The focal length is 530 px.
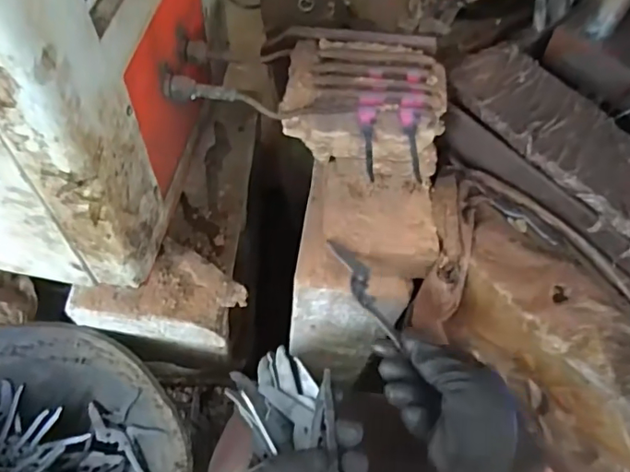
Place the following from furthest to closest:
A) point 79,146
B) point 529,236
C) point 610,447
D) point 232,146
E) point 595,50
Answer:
point 232,146 → point 595,50 → point 529,236 → point 610,447 → point 79,146

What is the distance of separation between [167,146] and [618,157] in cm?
46.8

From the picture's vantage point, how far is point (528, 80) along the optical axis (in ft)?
1.931

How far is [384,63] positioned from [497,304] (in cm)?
28.0

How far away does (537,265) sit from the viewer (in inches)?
20.10

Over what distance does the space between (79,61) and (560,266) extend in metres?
0.449

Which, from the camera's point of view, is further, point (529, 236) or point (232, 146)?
point (232, 146)

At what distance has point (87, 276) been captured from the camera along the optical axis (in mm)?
556

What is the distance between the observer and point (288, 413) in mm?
425

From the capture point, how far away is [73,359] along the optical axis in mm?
702

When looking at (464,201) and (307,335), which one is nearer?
(464,201)

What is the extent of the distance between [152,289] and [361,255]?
0.263 meters

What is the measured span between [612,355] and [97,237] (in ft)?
1.564

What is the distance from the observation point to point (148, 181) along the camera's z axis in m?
0.528

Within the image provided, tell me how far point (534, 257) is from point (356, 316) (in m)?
0.203

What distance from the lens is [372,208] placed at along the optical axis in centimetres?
54.2

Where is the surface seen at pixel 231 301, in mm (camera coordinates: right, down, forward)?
(-95, 75, 607)

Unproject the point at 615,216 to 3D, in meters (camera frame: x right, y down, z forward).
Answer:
(0.286, -0.019, 0.505)

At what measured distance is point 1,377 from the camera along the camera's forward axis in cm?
68.9

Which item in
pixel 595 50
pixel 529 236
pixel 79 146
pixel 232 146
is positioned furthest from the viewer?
pixel 232 146

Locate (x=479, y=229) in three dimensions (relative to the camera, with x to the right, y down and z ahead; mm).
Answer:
(166, -7, 536)

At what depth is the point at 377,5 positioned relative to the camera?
0.746 meters

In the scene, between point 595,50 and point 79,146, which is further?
point 595,50
